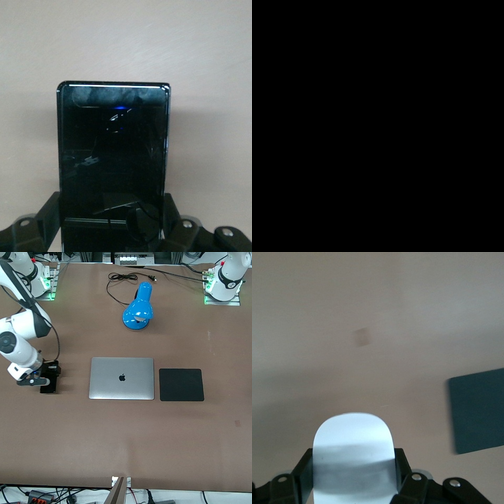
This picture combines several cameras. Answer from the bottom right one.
The mouse @ <354, 454> sits 5.8 inches from the camera.
Weighing point <290, 492> against point <360, 312> for camera distance, the nearer is point <290, 492>.
The z-distance from the camera to point <452, 268> is 14.0 inches.
The mouse @ <354, 454> lies at a distance from point <452, 268> of about 13.9 inches.
The camera is separated from point <457, 270> by 14.0 inches.
Looking through the camera, point <428, 420> is about 15.8 inches away.
